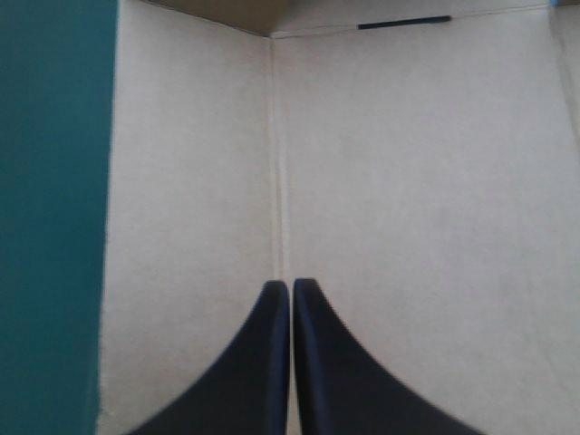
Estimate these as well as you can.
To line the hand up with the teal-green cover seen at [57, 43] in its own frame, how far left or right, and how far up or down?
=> Left by 16.9 centimetres and up by 5.9 centimetres.
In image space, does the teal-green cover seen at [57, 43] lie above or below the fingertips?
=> Above.
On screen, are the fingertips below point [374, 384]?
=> No.
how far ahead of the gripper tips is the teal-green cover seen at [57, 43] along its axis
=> 25.4 centimetres.
